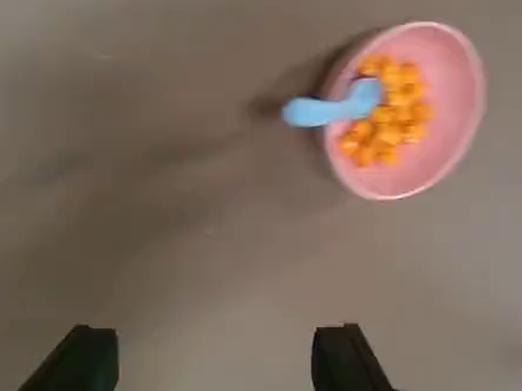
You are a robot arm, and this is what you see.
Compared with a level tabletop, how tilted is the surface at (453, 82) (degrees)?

71

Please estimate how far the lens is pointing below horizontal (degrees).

56

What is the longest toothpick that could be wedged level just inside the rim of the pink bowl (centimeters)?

12.6

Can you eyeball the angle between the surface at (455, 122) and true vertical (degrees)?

14

